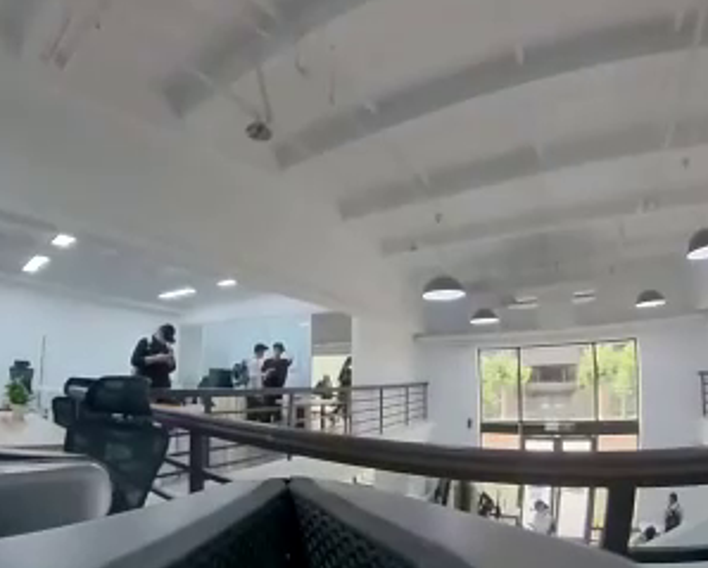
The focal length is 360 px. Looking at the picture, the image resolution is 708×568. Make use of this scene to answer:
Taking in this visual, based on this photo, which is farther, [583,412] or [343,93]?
[583,412]

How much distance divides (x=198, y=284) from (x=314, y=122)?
11.719 feet

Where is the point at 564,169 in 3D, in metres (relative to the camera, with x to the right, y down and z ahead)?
(2.530, -1.351, 4.023)

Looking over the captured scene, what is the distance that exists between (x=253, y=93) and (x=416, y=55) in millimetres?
1498

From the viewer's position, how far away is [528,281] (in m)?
6.00

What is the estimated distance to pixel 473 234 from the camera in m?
5.50

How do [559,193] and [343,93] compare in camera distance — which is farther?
[559,193]

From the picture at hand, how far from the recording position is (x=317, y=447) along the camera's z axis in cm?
99.1

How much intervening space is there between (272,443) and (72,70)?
324.9 cm

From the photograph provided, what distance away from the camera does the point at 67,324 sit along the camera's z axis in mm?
5119

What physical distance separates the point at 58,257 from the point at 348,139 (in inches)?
197.40

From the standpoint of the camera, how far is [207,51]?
246.0 cm

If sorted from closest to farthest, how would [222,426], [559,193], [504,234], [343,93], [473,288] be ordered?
[222,426]
[343,93]
[559,193]
[504,234]
[473,288]

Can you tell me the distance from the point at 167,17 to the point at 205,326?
17.311 feet

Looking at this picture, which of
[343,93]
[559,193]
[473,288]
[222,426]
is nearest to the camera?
[222,426]

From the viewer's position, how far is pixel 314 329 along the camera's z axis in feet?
20.01

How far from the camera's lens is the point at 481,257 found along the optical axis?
20.330ft

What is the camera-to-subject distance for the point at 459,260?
20.977ft

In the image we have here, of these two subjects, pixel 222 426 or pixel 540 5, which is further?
pixel 540 5

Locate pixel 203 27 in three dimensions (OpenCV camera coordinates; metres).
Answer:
(-1.065, -1.971, 2.236)

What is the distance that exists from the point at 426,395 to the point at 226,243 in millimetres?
5008

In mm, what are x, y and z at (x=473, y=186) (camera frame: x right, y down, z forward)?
(1522, -1218, 4450)

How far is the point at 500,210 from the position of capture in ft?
16.71
